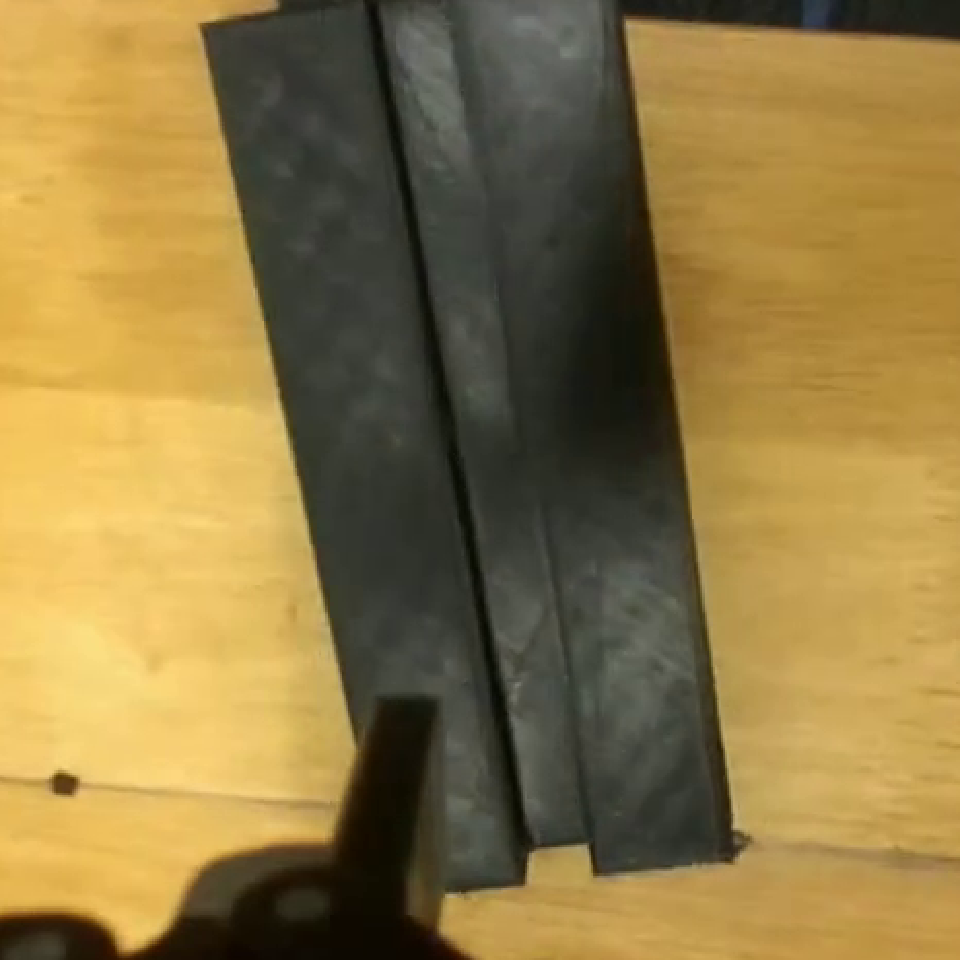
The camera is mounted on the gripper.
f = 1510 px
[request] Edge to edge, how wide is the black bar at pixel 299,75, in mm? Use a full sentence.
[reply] The width across the black bar at pixel 299,75 works out to 26 mm.
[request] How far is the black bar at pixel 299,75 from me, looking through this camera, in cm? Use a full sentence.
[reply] The black bar at pixel 299,75 has a depth from the camera of 23.6 cm.
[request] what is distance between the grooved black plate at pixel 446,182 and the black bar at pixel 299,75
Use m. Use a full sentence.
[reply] The distance separating the grooved black plate at pixel 446,182 and the black bar at pixel 299,75 is roughly 0.028 m.
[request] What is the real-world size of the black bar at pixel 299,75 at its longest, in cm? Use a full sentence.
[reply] Physically, the black bar at pixel 299,75 is about 15.3 cm in length.
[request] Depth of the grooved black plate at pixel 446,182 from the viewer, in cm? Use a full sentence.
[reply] The grooved black plate at pixel 446,182 lies at roughly 24.1 cm from the camera.
